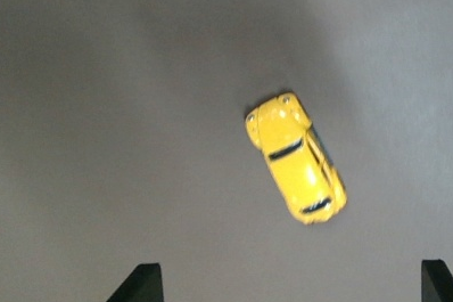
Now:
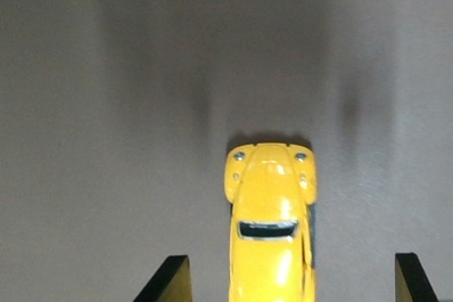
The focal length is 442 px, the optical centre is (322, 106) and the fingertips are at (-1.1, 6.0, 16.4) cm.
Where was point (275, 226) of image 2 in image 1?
[289, 147]
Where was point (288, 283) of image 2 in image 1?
[314, 175]
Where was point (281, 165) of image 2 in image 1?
[279, 111]
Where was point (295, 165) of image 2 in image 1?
[286, 107]
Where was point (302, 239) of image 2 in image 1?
[309, 147]
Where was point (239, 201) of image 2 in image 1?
[263, 143]
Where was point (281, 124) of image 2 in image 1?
[270, 87]
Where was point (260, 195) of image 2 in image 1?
[272, 134]
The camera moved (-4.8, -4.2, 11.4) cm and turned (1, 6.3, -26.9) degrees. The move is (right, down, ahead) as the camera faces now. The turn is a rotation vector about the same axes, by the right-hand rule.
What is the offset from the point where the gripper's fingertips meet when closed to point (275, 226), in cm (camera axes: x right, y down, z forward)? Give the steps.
In image 1: (289, 147)
Lens distortion: small
Without the rotation = (289, 147) rotated by (-1, -6.3, 26.9) degrees = (224, 124)
Disparity in y = 124 - 226 = -102 px
Pixels from centre = 124 - 106 = 18 px
Depth = (focal length · move down - pixels from centre · move ahead) / disparity = (442 · (-4.2) - 18 · 11.4) / (-102) = (-1856.4 - 205.2) / (-102) = -2061.6 / (-102) = 20.2 cm
Right of the camera = (x - centre x) · depth / focal length = (275 - 322) · 20.2 / 442 = -2.1 cm
Down from the camera = (y - centre y) · depth / focal length = (226 - 106) · 20.2 / 442 = 5.5 cm
Offset = (right, down, depth) - fingertips = (-2.1, 5.5, 20.2) - (-1.1, 6.0, 16.4) = (-1.0, -0.5, 3.8) cm
Would closing now pinch that exact spot? no
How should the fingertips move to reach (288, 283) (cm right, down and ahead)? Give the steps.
In image 1: (314, 175)
Lens distortion: small
Without the rotation = (314, 175) rotated by (-1, -6.3, 26.9) degrees = (234, 161)
Disparity in y = 161 - 283 = -122 px
Pixels from centre = 161 - 106 = 55 px
Depth = (focal length · move down - pixels from centre · move ahead) / disparity = (442 · (-4.2) - 55 · 11.4) / (-122) = (-1856.4 - 627) / (-122) = -2483.4 / (-122) = 20.4 cm
Right of the camera = (x - centre x) · depth / focal length = (288 - 322) · 20.4 / 442 = -1.6 cm
Down from the camera = (y - centre y) · depth / focal length = (283 - 106) · 20.4 / 442 = 8.2 cm
Offset = (right, down, depth) - fingertips = (-1.6, 8.2, 20.4) - (-1.1, 6.0, 16.4) = (-0.5, 2.2, 4.0) cm
Would closing now pinch that exact spot? no
